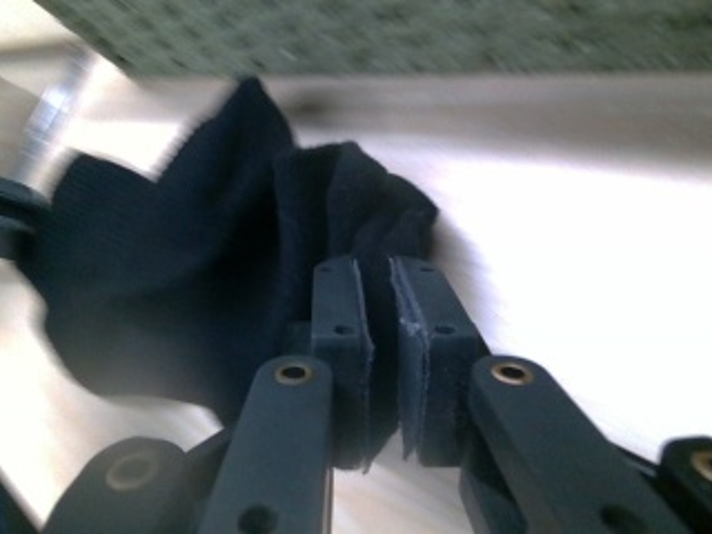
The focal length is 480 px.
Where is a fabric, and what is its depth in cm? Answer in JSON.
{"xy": [170, 263], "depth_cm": 16.4}
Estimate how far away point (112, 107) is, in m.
0.27
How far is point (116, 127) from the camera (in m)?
0.26
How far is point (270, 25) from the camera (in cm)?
17.1
